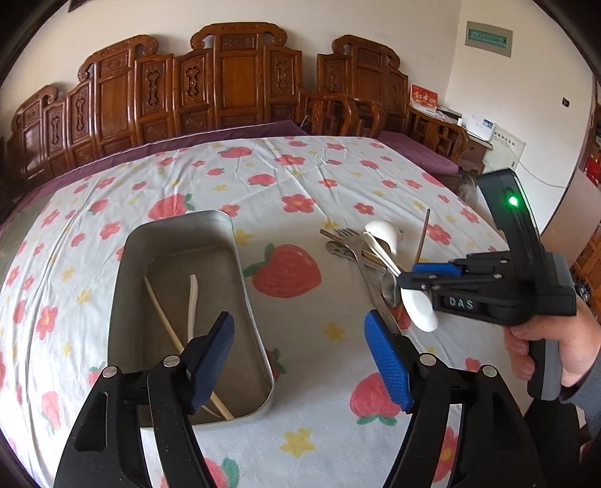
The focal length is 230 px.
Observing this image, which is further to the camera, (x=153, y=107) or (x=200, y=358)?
(x=153, y=107)

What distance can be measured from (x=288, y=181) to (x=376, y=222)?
18.5 cm

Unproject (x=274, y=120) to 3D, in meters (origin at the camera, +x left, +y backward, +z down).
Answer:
(0.139, -1.109, -0.744)

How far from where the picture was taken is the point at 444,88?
4.192 ft

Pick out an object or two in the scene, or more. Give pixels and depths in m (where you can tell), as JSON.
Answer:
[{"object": "chopstick", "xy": [163, 317], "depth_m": 0.190}, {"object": "metal tin", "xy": [240, 278]}, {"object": "white spoon", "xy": [192, 300], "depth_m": 0.211}]

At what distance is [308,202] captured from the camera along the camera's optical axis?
363 millimetres

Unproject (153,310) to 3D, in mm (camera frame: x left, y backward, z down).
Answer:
(152, -201, 57)

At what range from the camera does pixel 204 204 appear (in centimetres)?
34.0

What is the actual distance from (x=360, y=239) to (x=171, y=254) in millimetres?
241

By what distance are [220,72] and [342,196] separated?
108.1 centimetres

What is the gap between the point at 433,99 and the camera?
1245mm

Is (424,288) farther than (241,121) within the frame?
No

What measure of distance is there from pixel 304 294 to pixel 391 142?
108.3cm

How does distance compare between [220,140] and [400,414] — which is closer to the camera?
[400,414]

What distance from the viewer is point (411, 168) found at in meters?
0.554

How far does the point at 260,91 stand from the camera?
0.985 meters

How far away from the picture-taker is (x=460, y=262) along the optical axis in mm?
198

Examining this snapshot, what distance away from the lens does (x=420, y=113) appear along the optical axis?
1.170 m
